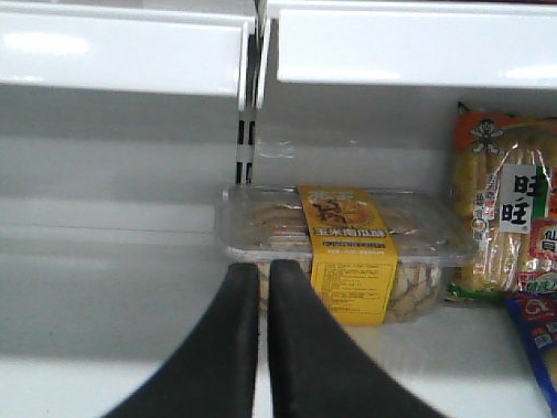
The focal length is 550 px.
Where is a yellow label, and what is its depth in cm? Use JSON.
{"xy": [355, 257], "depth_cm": 46.9}
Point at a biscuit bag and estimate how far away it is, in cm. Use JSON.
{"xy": [507, 189], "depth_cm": 55.2}
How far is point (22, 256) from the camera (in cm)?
60.2
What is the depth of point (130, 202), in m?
0.622
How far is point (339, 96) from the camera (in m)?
0.581
